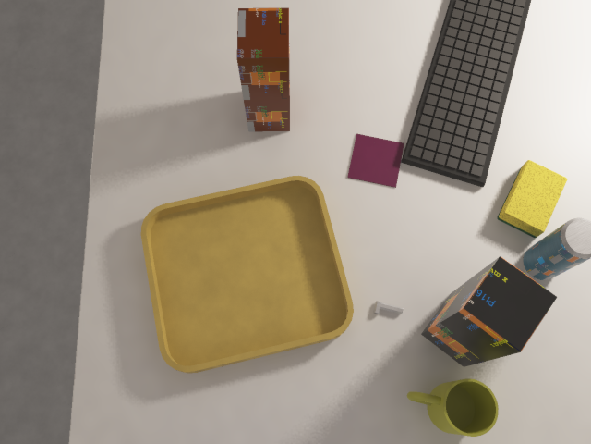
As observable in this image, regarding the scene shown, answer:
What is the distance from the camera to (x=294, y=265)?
841 mm

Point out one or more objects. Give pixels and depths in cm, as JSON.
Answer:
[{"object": "keyboard", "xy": [466, 89], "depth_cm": 92.1}, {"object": "box", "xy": [264, 67], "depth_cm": 74.2}]

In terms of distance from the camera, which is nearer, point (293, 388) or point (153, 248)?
point (293, 388)

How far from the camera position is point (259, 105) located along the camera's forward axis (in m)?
0.834

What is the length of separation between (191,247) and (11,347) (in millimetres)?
1176

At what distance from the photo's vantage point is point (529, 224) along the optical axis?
834 mm

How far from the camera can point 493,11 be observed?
0.963m

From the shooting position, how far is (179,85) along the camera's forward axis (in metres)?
0.937

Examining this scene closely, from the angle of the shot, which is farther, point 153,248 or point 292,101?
point 292,101

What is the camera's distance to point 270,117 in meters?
0.869

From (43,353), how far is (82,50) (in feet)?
3.468

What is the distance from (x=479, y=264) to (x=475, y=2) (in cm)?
44.8

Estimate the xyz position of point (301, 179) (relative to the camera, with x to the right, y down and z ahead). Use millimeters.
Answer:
(9, -62, 858)

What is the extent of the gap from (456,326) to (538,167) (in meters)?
0.327

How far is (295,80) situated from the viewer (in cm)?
94.1

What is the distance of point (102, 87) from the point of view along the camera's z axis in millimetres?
936

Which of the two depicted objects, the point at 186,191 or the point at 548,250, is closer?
the point at 548,250

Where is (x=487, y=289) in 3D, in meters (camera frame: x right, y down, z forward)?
(0.205, 0.073, 0.618)
